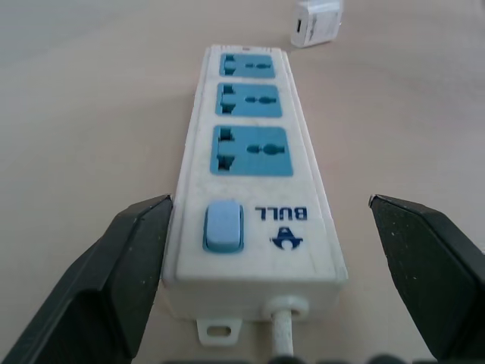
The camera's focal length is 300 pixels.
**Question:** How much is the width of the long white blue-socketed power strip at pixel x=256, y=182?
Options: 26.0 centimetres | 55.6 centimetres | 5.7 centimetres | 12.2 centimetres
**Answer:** 5.7 centimetres

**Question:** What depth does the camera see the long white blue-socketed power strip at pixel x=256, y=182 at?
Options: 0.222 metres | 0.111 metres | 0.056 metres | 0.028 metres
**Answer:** 0.111 metres

